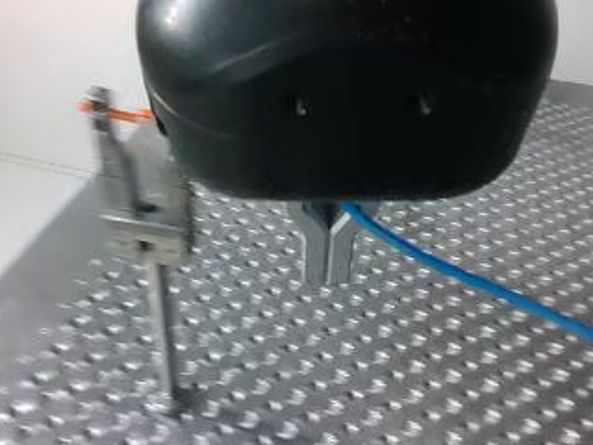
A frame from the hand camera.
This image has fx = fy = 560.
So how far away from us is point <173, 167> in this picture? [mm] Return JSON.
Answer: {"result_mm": 195}
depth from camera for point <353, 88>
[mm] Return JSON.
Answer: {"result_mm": 78}
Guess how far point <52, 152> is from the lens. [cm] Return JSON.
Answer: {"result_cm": 155.6}
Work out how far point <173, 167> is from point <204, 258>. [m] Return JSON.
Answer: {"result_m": 0.184}
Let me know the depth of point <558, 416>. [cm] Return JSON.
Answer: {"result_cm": 30.4}
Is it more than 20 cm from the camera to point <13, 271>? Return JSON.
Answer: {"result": true}
